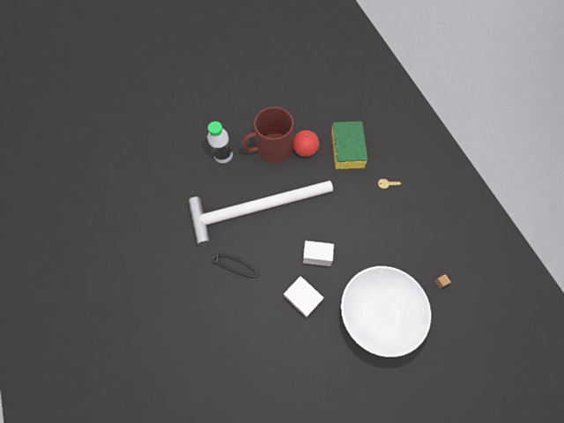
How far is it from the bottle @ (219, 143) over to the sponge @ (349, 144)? approx 30.4 centimeters
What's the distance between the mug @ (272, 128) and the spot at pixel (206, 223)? 28.8 centimeters or so.
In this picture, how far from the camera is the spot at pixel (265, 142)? Approximately 85.1 centimeters.
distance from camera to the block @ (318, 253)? It's about 79.1 centimeters away.
